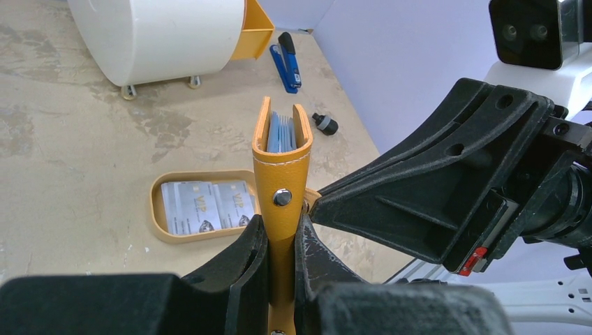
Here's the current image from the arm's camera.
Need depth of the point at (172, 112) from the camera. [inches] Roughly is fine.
21 inches
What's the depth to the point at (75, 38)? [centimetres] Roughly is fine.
50 centimetres
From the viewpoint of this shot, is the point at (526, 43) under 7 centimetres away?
No
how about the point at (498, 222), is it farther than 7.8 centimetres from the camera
Yes
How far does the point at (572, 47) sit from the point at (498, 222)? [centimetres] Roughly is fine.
9 centimetres
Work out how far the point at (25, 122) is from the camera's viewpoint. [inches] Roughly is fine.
16 inches
